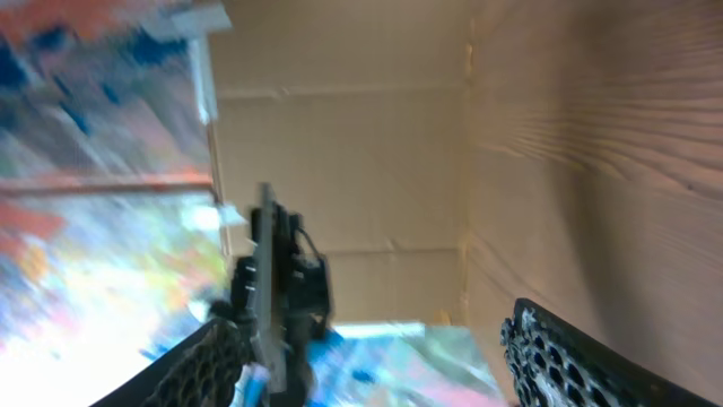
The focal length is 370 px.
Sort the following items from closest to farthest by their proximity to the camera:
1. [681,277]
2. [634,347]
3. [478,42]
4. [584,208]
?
[681,277] → [634,347] → [584,208] → [478,42]

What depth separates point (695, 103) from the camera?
26.4 cm

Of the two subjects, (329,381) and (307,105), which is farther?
(329,381)

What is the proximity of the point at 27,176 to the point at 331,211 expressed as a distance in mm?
739

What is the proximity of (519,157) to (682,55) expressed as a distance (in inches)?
11.76

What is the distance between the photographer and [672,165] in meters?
0.285

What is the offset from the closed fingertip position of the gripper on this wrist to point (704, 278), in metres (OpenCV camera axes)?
(0.249, 0.021, 0.167)

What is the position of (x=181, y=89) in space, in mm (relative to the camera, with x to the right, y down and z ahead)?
(-399, -252, 822)

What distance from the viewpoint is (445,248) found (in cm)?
90.6

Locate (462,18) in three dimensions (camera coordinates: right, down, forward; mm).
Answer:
(222, -388, 774)

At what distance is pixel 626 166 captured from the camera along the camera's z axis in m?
0.335

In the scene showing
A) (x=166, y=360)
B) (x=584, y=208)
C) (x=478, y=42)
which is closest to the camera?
(x=166, y=360)

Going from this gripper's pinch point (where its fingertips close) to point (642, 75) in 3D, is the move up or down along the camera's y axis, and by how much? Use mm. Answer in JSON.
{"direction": "up", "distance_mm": 144}

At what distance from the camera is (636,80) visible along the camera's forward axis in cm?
31.9

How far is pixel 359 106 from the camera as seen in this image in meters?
0.822

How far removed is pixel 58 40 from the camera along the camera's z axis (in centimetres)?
80.3

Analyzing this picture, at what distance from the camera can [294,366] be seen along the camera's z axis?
1.274ft

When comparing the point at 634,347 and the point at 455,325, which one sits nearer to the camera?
the point at 634,347

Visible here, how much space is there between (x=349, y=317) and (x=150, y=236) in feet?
1.774

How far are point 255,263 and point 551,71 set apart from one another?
0.425 meters

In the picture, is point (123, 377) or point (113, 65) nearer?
point (113, 65)

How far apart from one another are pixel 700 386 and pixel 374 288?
703 mm

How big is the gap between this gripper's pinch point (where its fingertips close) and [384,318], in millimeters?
900

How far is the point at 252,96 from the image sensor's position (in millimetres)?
821

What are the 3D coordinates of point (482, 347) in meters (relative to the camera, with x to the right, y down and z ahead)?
(0.269, 0.314, 0.785)

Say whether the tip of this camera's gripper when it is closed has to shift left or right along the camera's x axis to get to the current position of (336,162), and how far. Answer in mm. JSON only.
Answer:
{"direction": "left", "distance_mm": 51}

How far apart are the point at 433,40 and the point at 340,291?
62.9cm
